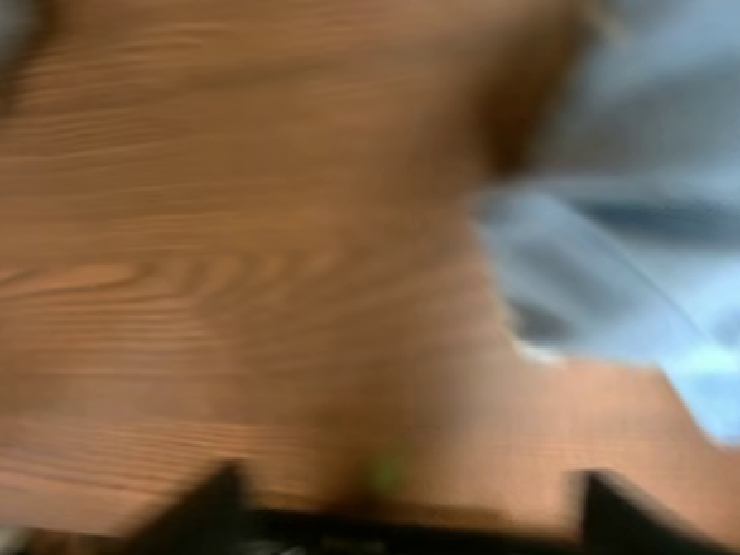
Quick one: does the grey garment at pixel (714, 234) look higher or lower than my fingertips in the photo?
Higher.
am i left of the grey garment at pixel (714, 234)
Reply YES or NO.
YES.
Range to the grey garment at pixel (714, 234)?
22.0 centimetres.
